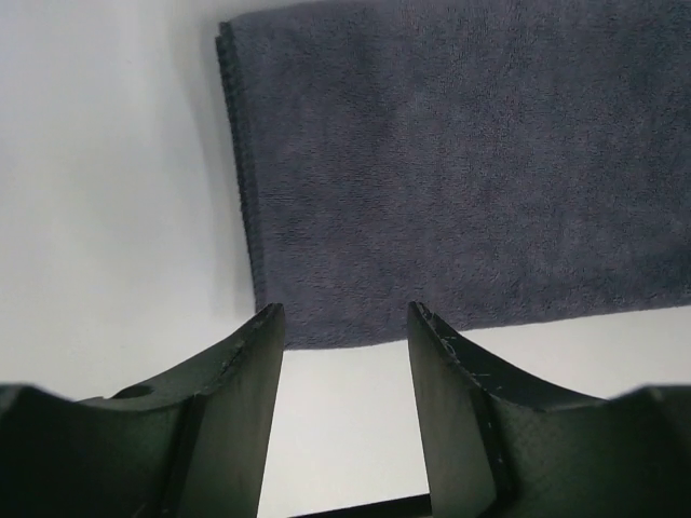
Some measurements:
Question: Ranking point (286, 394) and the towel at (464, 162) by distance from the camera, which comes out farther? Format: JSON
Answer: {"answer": "point (286, 394)"}

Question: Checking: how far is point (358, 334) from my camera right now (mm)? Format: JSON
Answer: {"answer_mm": 231}

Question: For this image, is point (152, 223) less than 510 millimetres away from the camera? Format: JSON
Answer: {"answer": true}

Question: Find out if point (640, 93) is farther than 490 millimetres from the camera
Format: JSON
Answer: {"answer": false}

